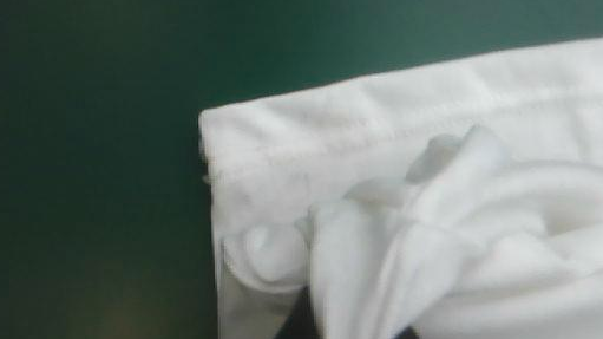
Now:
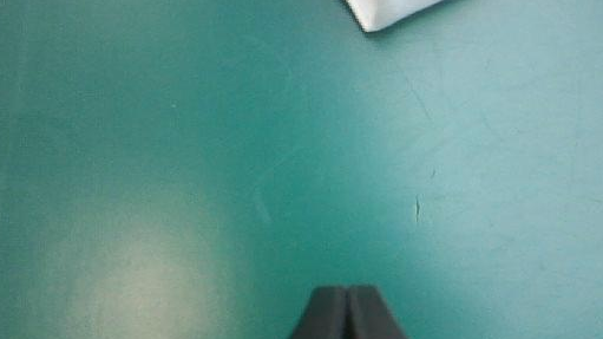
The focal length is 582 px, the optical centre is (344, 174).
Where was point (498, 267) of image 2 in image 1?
out of view
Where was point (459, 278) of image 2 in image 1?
out of view
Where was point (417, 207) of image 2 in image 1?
out of view
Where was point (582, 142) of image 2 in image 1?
out of view
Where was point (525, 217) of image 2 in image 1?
out of view
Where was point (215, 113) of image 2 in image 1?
out of view
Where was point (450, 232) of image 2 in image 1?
out of view
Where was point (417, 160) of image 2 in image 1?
out of view
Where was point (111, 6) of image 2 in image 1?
out of view
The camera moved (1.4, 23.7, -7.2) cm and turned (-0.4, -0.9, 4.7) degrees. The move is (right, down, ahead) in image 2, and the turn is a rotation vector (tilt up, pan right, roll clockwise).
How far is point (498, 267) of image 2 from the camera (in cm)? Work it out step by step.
Match in image 1: out of view, so can't triangulate
Depth: about 24.0 cm
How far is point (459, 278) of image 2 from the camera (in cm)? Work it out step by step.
Match in image 1: out of view, so can't triangulate
Depth: about 24.1 cm
